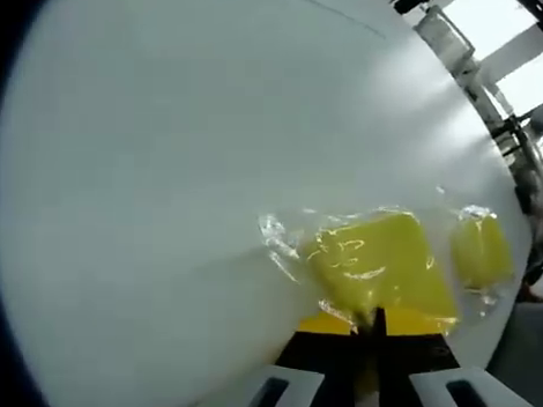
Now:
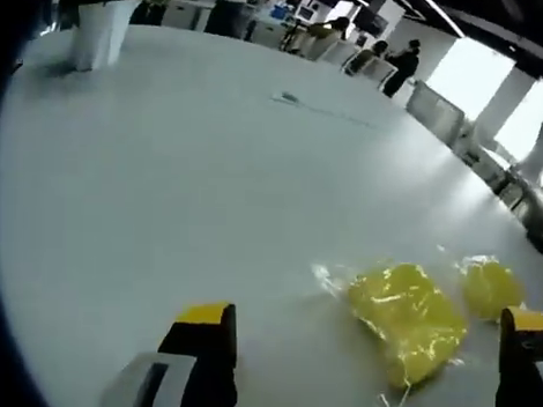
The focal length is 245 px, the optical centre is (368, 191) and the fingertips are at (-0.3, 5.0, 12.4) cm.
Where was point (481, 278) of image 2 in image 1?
[478, 236]
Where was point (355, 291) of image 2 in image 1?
[317, 254]
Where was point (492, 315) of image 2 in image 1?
[481, 285]
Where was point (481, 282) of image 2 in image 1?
[477, 242]
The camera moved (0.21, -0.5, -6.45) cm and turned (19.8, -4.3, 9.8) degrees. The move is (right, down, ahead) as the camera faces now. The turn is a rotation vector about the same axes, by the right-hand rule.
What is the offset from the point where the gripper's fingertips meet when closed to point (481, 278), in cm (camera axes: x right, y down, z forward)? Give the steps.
Same point in image 1: (478, 236)
Lens distortion: too large to triangulate
Depth ≈ 25.5 cm
Right of the camera ≈ 13.3 cm
Down from the camera ≈ 10.3 cm
From the fingertips = (right, down, depth) - fingertips = (13.3, 10.3, 25.5) - (-0.3, 5.0, 12.4) = (13.6, 5.3, 13.1) cm
Between the fingers? no
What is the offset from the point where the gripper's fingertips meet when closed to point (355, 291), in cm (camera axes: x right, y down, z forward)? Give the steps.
Same point in image 1: (317, 254)
Lens distortion: too large to triangulate
Depth ≈ 16.3 cm
Right of the camera ≈ -0.9 cm
Down from the camera ≈ 7.1 cm
From the fingertips = (right, down, depth) - fingertips = (-0.9, 7.1, 16.3) - (-0.3, 5.0, 12.4) = (-0.6, 2.1, 3.9) cm
Between the fingers? no
